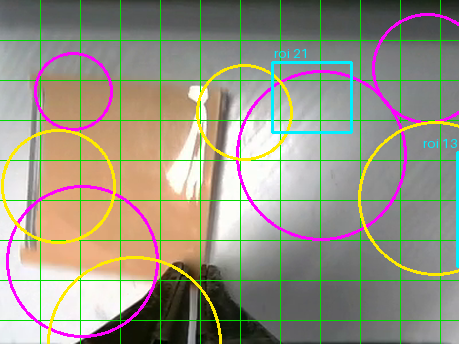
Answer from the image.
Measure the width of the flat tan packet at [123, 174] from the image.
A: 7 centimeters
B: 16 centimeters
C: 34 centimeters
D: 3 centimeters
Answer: A
